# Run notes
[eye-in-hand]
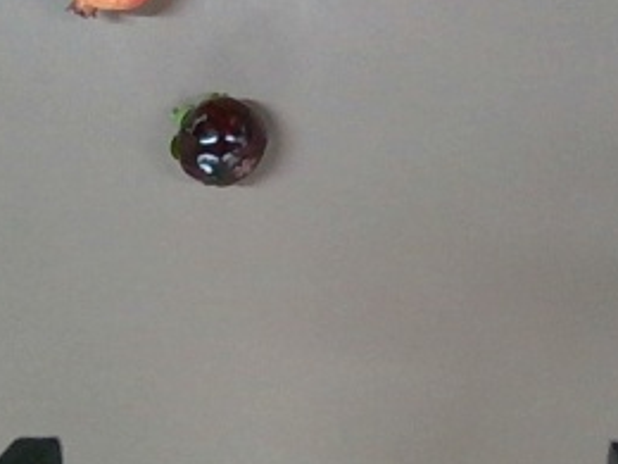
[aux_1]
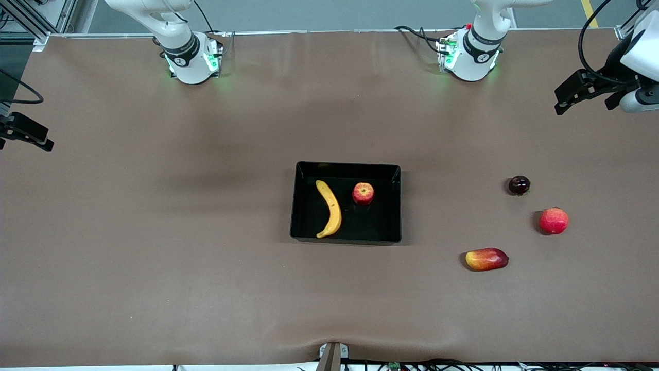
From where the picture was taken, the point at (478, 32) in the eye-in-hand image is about 61.5 cm away.
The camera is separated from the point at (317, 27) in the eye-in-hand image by 63.1 cm.
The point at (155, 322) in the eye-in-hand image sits 70.3 cm from the camera.
